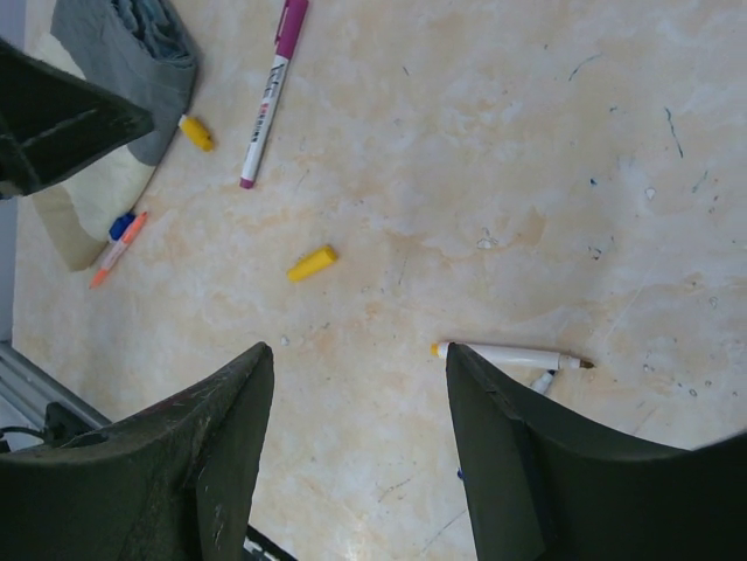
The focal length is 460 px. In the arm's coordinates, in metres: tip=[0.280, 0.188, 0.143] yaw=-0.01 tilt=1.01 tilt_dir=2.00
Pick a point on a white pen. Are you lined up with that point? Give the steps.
White pen: at (504, 357)
Where the gripper would land if lowered vertically: (493, 321)
Gap right in the image ~ 0.008 m
Gap up in the image ~ -0.019 m
Image right, in the arm's axes = (cos(yaw), sin(yaw)) = (cos(-0.01), sin(-0.01)) = (1.000, -0.010)
Image up, in the arm's axes = (-sin(yaw), cos(yaw)) = (0.010, 1.000)
Move = gap right * image right + gap up * image up = 0.008 * (1.000, -0.010) + (-0.019) * (0.010, 1.000) = (0.008, -0.019) m
New position = tip + move = (0.280, 0.188) + (0.008, -0.019) = (0.288, 0.169) m
Distance to move = sqrt(0.008**2 + (-0.019)**2) = 0.021 m
Lined up (within 0.02 m)? 0.021 >= 0.02, so no
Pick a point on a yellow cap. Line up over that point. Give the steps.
Yellow cap: at (322, 257)
Where the gripper would land if lowered vertically: (493, 321)
Gap right in the image ~ -0.115 m
Gap up in the image ~ 0.039 m
Image right, in the arm's axes = (cos(yaw), sin(yaw)) = (cos(-0.01), sin(-0.01)) = (1.000, -0.010)
Image up, in the arm's axes = (-sin(yaw), cos(yaw)) = (0.010, 1.000)
Move = gap right * image right + gap up * image up = -0.115 * (1.000, -0.010) + 0.039 * (0.010, 1.000) = (-0.115, 0.040) m
New position = tip + move = (0.280, 0.188) + (-0.115, 0.040) = (0.165, 0.228) m
Distance to move = sqrt((-0.115)**2 + 0.040**2) = 0.122 m
Lined up already (within 0.02 m)? 0.122 >= 0.02, so no
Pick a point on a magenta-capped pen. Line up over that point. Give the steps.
Magenta-capped pen: at (263, 123)
Where the gripper would land if lowered vertically: (493, 321)
Gap right in the image ~ -0.170 m
Gap up in the image ~ 0.139 m
Image right, in the arm's axes = (cos(yaw), sin(yaw)) = (cos(-0.01), sin(-0.01)) = (1.000, -0.010)
Image up, in the arm's axes = (-sin(yaw), cos(yaw)) = (0.010, 1.000)
Move = gap right * image right + gap up * image up = -0.170 * (1.000, -0.010) + 0.139 * (0.010, 1.000) = (-0.169, 0.141) m
New position = tip + move = (0.280, 0.188) + (-0.169, 0.141) = (0.111, 0.329) m
Distance to move = sqrt((-0.169)**2 + 0.141**2) = 0.220 m
Lined up already (within 0.02 m)? 0.220 >= 0.02, so no
